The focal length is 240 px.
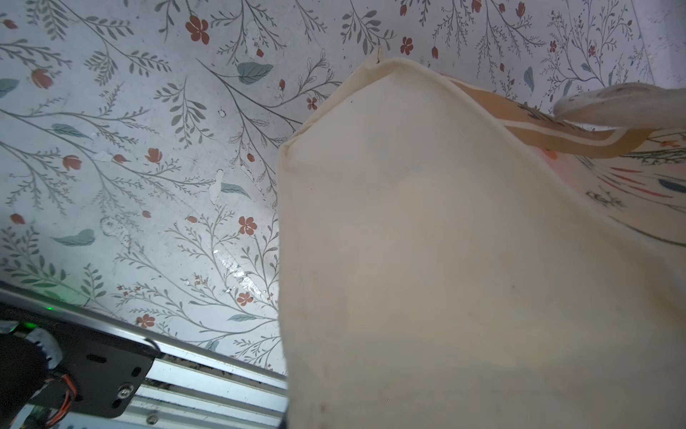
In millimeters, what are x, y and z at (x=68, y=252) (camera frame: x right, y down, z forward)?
(-218, 32, 202)

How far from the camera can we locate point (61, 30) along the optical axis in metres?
0.174

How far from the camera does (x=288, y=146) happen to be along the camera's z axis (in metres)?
0.241

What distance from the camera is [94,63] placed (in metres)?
0.183

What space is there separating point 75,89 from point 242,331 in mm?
248

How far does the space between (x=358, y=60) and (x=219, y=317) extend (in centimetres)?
29.0

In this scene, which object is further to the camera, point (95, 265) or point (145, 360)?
point (145, 360)

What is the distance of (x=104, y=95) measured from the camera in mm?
189

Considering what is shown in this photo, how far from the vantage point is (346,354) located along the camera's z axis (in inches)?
5.77

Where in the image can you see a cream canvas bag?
[445, 260]

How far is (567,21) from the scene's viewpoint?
1.067 ft

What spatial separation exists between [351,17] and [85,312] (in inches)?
14.09

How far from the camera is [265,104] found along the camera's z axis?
0.226 metres

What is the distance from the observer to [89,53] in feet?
0.595

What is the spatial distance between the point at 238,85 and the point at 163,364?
27.0 cm

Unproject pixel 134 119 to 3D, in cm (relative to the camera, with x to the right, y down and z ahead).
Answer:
(-15.8, -7.2, 19.9)

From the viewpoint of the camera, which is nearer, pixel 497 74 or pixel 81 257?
pixel 81 257

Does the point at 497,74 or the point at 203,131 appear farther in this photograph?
the point at 497,74
